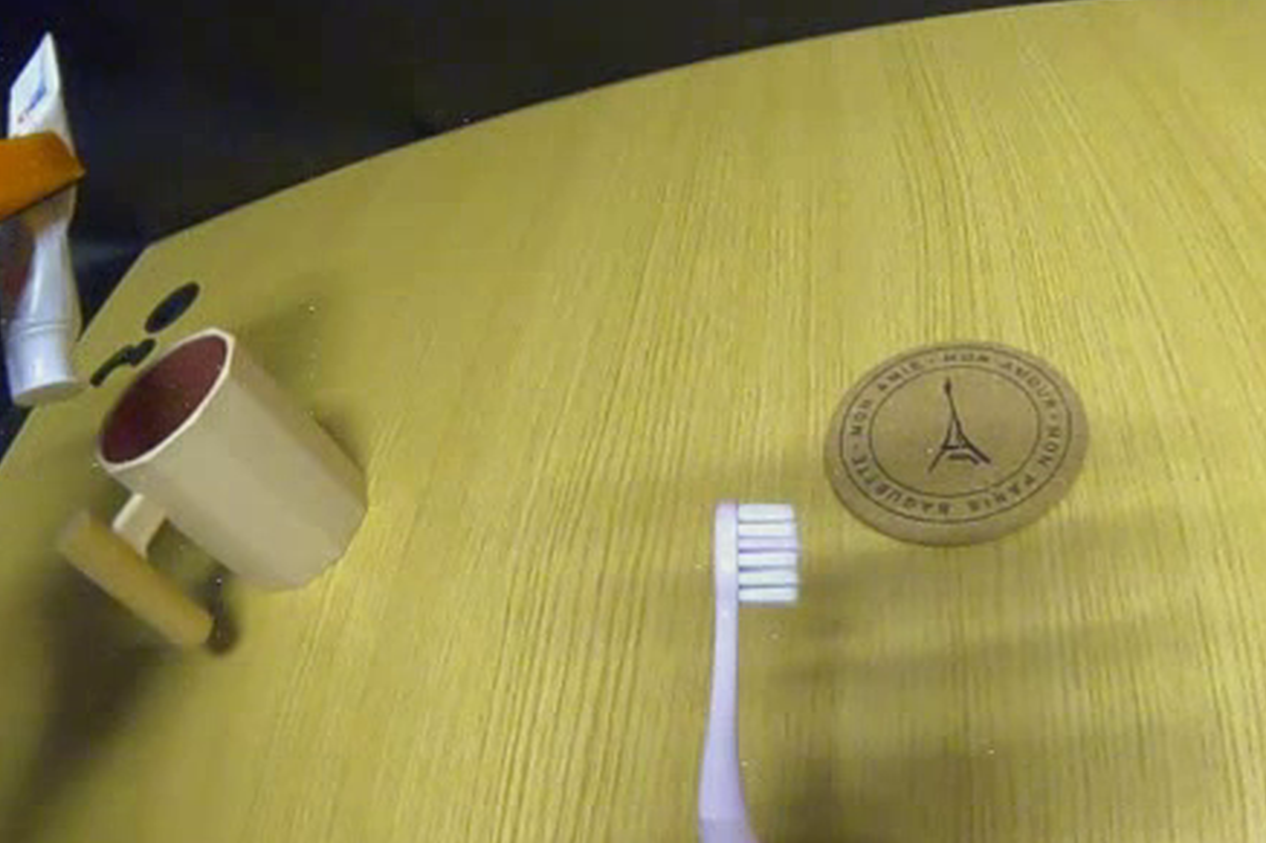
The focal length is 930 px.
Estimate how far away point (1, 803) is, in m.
0.37
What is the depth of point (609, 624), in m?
0.32
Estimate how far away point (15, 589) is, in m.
0.47
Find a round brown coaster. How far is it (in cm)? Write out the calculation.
Pixel: (957, 438)
Edges: (827, 443), (1084, 443)
Apparent span = 1084 - 827 = 257 px
Real span ~ 9.4 cm
Distance from the camera = focal length * real span / apparent span = 930 * 9.4 / 257 = 34.0 cm
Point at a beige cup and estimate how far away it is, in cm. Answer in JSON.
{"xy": [221, 453], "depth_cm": 32.7}
